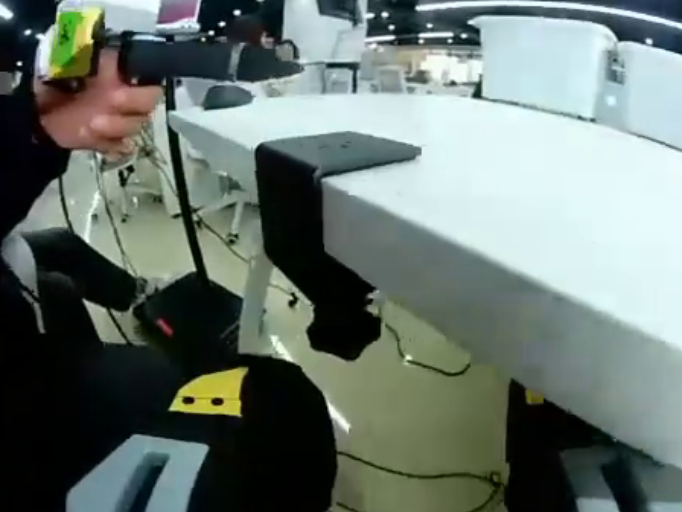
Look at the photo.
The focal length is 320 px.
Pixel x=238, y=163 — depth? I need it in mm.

168 mm

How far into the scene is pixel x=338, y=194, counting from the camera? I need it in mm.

86 mm

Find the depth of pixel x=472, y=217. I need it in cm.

7.0 cm

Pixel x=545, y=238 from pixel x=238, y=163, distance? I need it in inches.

6.1 in

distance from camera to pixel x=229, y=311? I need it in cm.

109.6 cm

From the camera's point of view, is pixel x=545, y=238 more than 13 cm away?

no

